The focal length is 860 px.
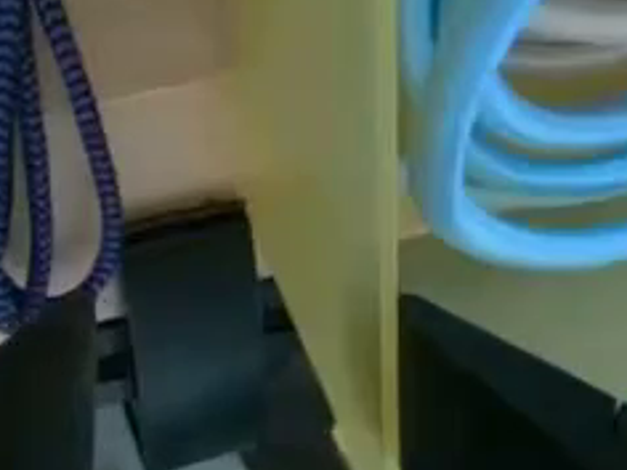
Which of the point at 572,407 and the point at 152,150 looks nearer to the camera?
the point at 572,407

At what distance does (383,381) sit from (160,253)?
5.9 centimetres

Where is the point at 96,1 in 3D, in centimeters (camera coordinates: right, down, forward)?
(-3.3, -3.5, 12.5)

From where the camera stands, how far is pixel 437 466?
0.309 ft

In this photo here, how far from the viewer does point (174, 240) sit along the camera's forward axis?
149mm

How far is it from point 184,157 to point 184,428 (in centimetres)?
5.8

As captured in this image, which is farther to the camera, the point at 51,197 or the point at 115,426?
the point at 115,426

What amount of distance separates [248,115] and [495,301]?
0.194 ft

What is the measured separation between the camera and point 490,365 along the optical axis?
0.089 metres

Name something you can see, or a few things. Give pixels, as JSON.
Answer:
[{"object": "braided blue cable", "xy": [6, 86]}]

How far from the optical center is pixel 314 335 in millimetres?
126

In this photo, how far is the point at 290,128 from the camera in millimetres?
116

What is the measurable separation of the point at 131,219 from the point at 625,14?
0.084m

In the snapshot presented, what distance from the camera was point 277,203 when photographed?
0.130m

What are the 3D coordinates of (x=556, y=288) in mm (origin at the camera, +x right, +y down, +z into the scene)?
(43, 9, 168)

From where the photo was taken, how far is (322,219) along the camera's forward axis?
112mm

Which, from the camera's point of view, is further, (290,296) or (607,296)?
(607,296)

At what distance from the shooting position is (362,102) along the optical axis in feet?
0.298
